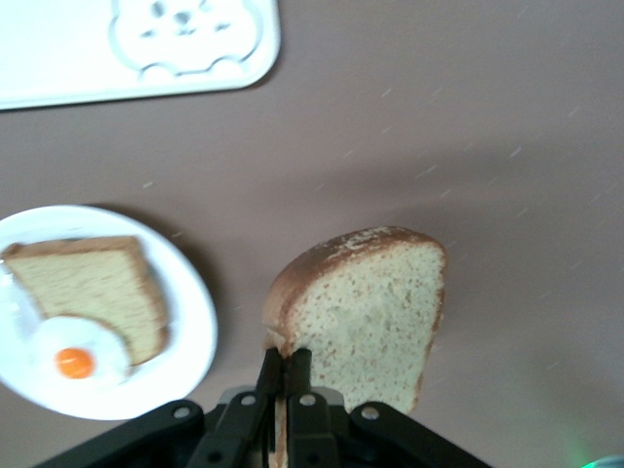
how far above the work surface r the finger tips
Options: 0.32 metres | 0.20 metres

0.20 metres

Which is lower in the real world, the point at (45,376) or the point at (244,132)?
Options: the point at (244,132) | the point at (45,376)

the point at (244,132)

